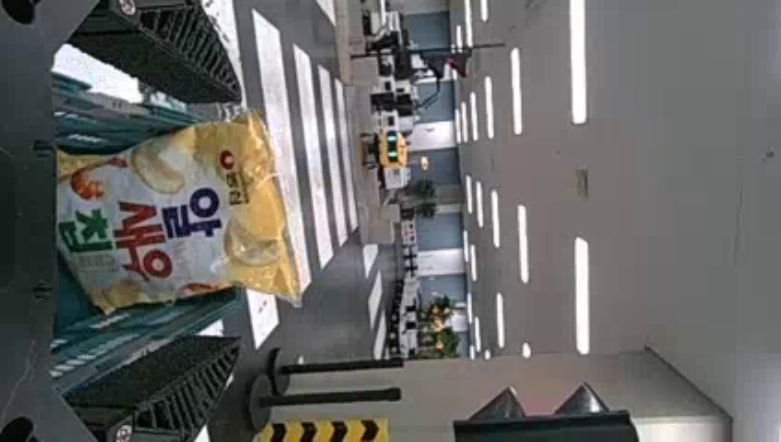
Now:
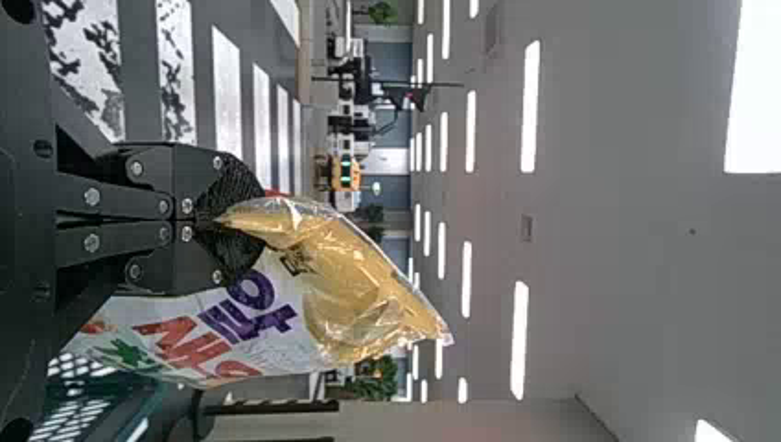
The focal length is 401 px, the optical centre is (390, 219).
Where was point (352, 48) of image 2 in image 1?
[388, 22]
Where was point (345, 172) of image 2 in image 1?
[391, 147]
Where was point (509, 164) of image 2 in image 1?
[559, 118]
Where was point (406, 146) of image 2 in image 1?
[451, 118]
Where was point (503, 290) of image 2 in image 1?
[562, 249]
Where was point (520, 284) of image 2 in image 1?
[580, 241]
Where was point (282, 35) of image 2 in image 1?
[319, 17]
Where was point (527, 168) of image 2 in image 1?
[579, 118]
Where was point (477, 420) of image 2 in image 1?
[543, 372]
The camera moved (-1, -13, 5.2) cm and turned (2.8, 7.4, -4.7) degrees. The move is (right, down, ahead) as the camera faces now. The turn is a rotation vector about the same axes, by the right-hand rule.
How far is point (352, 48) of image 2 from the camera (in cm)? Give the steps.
Same point in image 1: (388, 22)
Lens distortion: small
With the camera's turn undone = (388, 22) rotated by (-2.8, -7.4, 4.7) degrees = (352, 43)
Disparity in y = 43 - 48 = -5 px, too small to triangulate
Depth ≈ 840.4 cm
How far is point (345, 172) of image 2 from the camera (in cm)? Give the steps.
Same point in image 1: (391, 147)
Lens distortion: small
With the camera's turn undone = (391, 147) rotated by (-2.8, -7.4, 4.7) degrees = (344, 165)
Disparity in y = 165 - 172 = -7 px, too small to triangulate
Depth ≈ 689.3 cm
